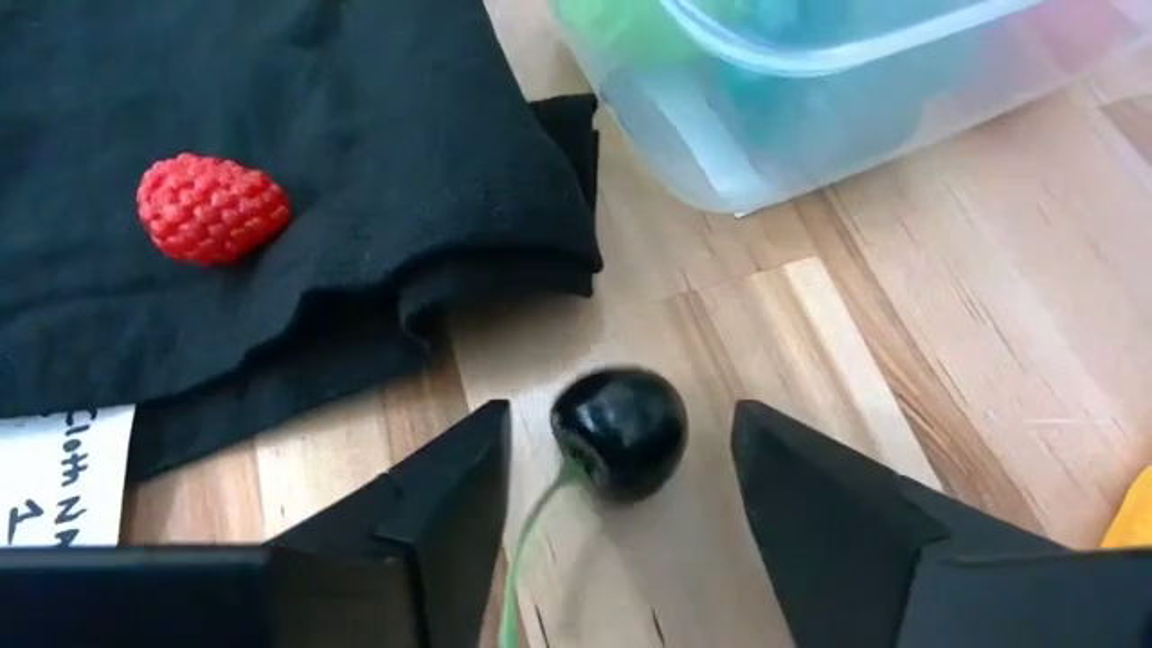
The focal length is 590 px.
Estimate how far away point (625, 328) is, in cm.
13.1
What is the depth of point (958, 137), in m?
0.153
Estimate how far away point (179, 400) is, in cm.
11.9
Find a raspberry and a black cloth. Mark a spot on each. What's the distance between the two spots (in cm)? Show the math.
Raspberry: at (213, 206), depth ≈ 11.9 cm
Black cloth: at (387, 162), depth ≈ 12.1 cm
Offset across the image ≈ 3.7 cm
Depth offset = 12.1 − 11.9 = 0.2 cm
Straight-line distance = √(offset across the image² + depth offset²) = √(3.7² + 0.2²) = 3.7 cm
